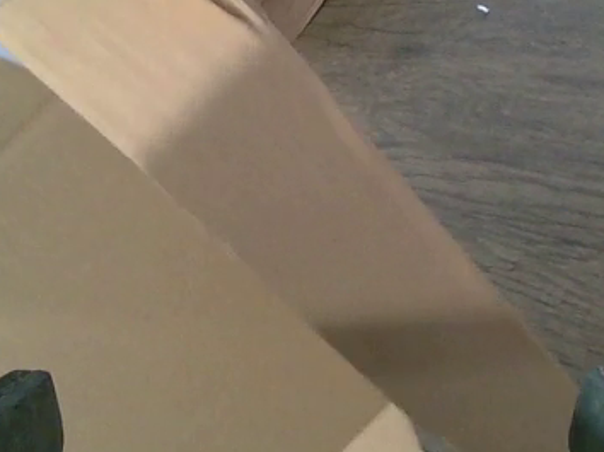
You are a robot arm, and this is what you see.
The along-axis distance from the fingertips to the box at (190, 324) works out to 13.3 cm.
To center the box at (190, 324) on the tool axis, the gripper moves 4.7 cm to the left and 8.9 cm down.
